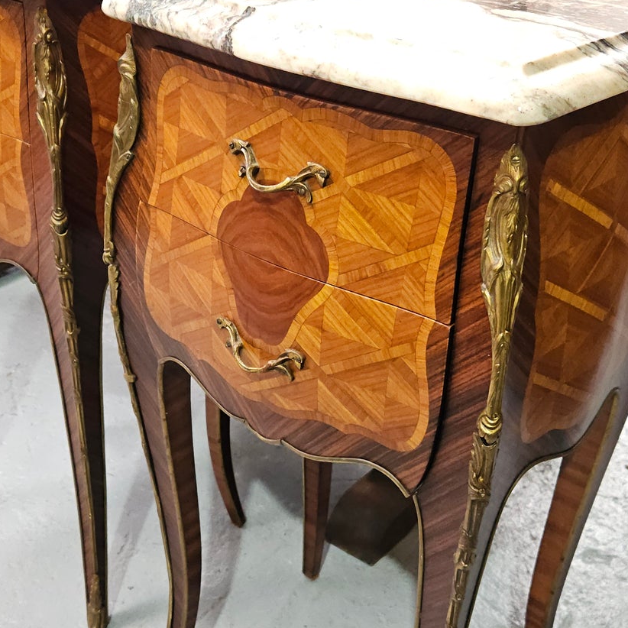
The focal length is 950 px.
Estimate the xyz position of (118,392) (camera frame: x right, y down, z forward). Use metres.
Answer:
(-0.39, 0.16, 1.91)

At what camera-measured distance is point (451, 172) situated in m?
0.74

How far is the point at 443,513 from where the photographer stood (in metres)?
0.85

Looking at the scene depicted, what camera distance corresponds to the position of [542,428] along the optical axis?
34.1 inches

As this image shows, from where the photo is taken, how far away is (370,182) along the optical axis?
779 millimetres

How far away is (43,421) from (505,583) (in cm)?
90

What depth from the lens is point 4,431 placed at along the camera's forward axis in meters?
1.75

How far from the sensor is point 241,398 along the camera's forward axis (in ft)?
3.14

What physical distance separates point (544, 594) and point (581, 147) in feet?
2.05

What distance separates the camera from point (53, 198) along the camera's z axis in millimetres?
1075

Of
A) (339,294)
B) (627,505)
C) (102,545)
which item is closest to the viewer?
(339,294)

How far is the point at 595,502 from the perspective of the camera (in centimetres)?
165

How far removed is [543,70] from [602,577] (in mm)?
1015

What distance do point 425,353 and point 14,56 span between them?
59 centimetres

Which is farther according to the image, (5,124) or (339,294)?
(5,124)

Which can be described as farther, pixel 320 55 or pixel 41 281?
pixel 41 281

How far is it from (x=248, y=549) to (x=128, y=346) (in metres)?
0.57

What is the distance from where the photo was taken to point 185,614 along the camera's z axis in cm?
121

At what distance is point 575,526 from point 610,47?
1.88ft

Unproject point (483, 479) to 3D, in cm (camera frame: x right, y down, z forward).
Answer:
(14, 14, 78)

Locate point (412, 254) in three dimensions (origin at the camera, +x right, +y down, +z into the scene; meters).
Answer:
(0.08, -0.05, 0.77)

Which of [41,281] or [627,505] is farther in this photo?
[627,505]

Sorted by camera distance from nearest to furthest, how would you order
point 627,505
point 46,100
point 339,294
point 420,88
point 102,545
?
1. point 420,88
2. point 339,294
3. point 46,100
4. point 102,545
5. point 627,505
